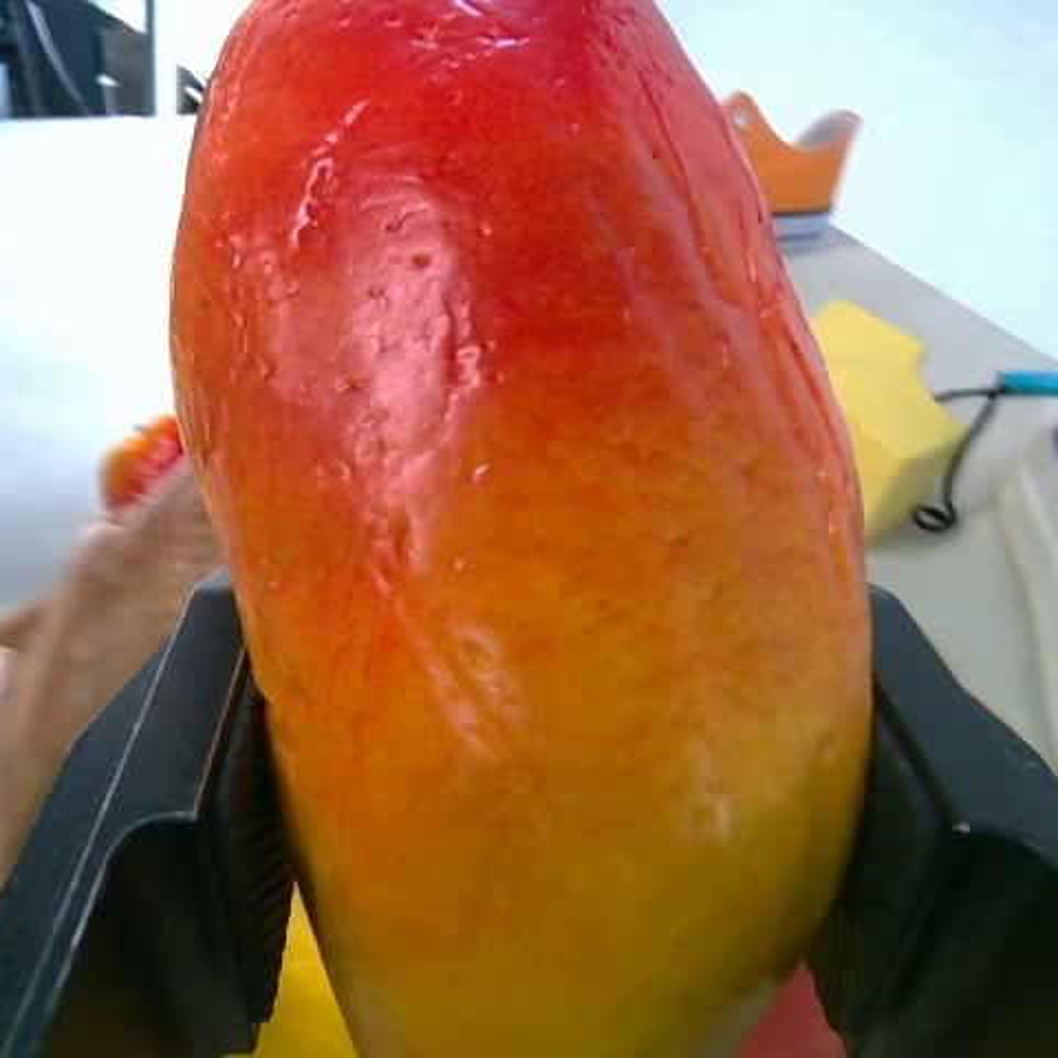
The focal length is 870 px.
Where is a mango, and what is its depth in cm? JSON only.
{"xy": [516, 439], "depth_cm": 5.5}
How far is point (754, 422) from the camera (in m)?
0.060
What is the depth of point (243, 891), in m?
0.063
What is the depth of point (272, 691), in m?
0.062
